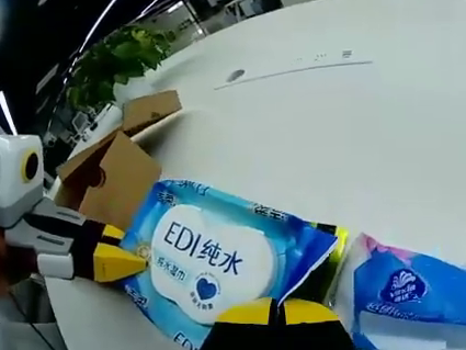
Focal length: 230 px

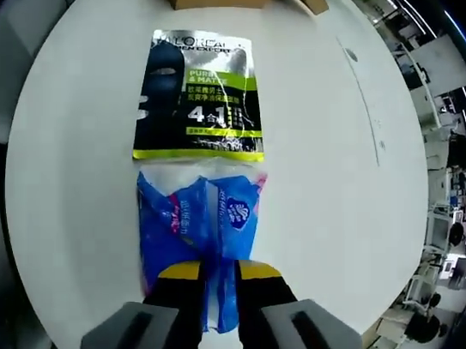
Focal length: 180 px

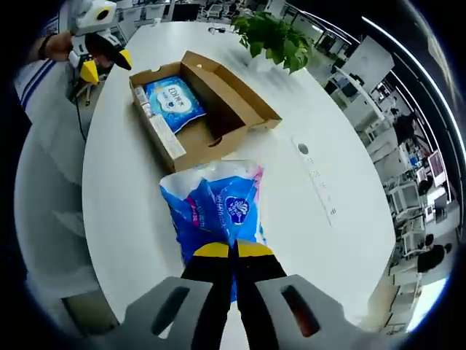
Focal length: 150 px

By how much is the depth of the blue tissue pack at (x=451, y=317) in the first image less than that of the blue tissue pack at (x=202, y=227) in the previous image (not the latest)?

6.9 cm.

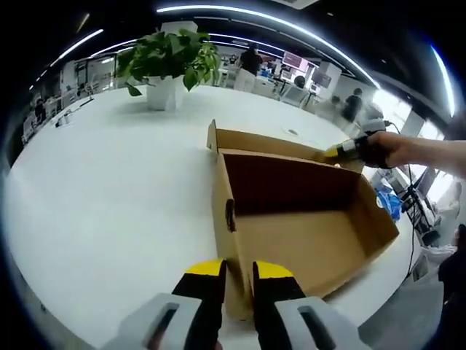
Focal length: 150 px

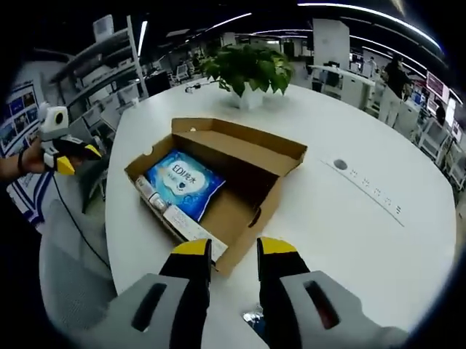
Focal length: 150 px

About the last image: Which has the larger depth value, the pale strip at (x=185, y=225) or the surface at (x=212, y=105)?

The surface at (x=212, y=105).

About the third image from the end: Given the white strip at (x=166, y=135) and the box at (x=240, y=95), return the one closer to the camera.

The white strip.

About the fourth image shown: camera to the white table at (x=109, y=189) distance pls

About 18.6 cm.

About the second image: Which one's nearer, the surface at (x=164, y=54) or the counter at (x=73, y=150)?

The counter at (x=73, y=150).

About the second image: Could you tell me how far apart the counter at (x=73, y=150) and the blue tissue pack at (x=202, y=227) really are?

About 14.7 cm.

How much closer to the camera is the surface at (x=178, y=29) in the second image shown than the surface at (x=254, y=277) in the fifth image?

2.8 cm.

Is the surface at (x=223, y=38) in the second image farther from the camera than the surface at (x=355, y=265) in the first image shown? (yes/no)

Yes.

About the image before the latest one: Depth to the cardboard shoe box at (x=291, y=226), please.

About 20.6 cm.

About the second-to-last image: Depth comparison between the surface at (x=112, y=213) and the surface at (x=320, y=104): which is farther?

The surface at (x=320, y=104).

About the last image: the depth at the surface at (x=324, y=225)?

About 23.6 cm.

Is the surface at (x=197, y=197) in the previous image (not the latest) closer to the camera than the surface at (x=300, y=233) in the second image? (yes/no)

No.

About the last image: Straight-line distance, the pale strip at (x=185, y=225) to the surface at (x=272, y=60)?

About 59.4 cm.

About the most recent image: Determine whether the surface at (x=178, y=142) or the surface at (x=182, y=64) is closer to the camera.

The surface at (x=178, y=142).

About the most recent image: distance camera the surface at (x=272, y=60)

About 45.0 cm.

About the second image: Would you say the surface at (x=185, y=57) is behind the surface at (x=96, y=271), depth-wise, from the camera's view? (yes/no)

Yes.

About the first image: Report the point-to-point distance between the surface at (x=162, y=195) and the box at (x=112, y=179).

About 10.8 cm.

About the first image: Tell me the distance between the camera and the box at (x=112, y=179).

About 26.3 cm.

